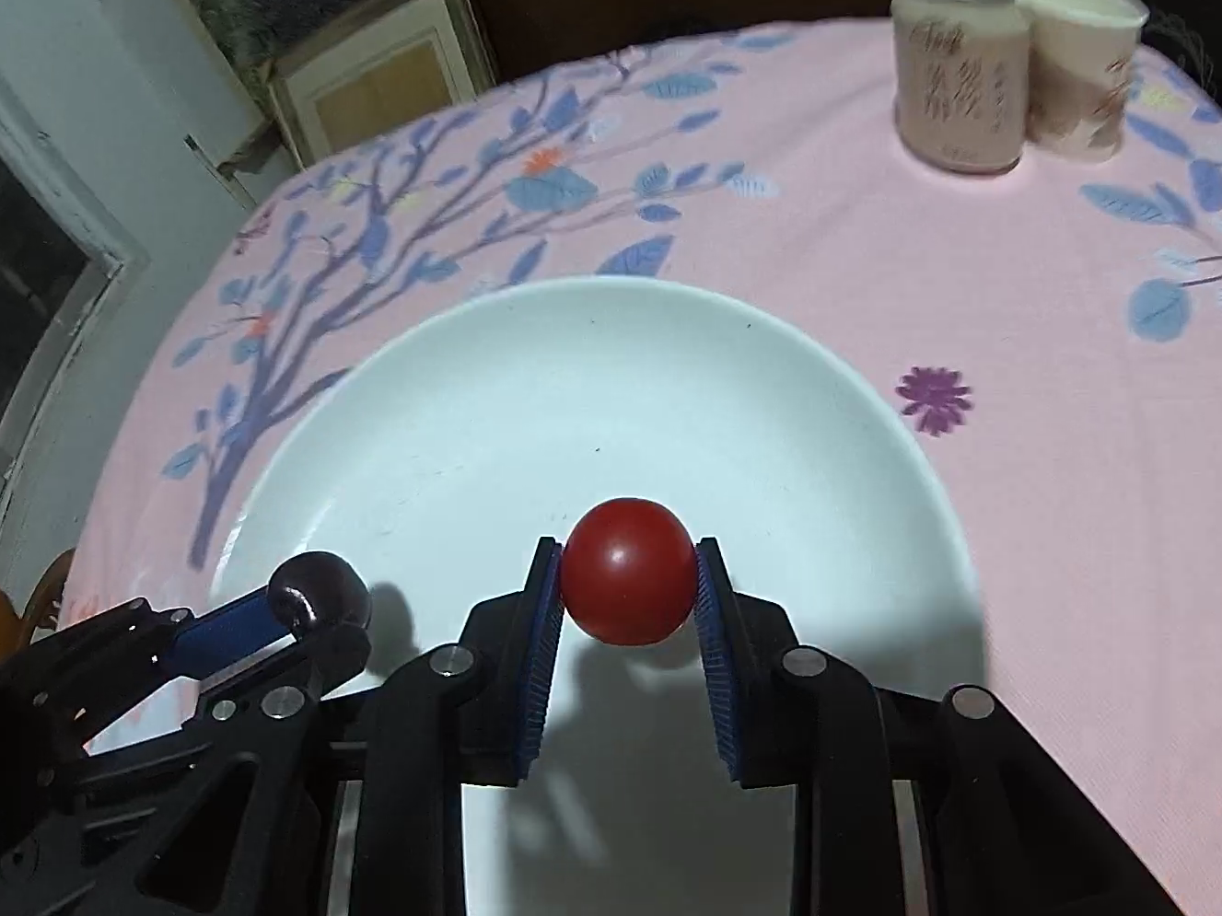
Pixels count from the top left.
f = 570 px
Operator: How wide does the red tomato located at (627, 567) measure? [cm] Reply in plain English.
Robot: From the image, the width of the red tomato located at (627, 567) is estimated at 2.7cm.
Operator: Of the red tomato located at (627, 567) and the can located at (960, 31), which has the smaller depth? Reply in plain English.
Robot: Of the can located at (960, 31) and the red tomato located at (627, 567), the one nearer the lens is the red tomato.
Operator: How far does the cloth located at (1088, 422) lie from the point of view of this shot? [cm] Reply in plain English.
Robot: The cloth located at (1088, 422) is at a depth of 14.2cm.
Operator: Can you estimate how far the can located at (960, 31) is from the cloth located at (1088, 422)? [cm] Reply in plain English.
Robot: The straight-line distance between the cloth located at (1088, 422) and the can located at (960, 31) is 15.6cm.
